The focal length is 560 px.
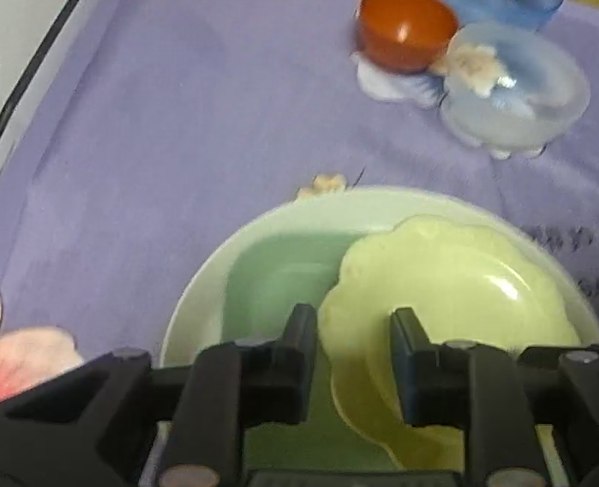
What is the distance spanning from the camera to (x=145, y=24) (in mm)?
344

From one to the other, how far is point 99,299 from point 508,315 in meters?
0.175

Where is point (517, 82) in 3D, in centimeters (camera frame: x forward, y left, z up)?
(33.0, -14.0, 10.3)

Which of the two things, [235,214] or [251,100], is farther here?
[251,100]

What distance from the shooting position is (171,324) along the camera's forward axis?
8.43 inches

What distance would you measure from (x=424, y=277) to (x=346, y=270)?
2.6 cm

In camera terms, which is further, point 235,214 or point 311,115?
point 311,115

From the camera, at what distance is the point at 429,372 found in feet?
0.359

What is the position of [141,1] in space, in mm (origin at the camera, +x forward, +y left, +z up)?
(356, 115, 167)

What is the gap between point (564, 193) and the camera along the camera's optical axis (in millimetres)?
292

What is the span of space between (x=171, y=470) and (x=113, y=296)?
189mm

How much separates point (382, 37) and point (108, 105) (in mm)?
167

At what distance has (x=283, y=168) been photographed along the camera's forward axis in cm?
29.0

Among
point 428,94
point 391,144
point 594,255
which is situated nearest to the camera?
point 594,255

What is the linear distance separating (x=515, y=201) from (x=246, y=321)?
0.160 m

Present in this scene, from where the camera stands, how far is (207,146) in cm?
29.5

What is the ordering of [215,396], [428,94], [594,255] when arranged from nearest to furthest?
[215,396] < [594,255] < [428,94]

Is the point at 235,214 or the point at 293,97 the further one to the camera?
the point at 293,97

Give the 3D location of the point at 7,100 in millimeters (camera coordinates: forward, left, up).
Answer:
(312, 188, 85)

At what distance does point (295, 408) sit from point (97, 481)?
0.051 m

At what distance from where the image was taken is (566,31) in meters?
0.391

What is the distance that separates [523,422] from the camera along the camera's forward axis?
0.076 metres

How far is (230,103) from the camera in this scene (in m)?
0.314
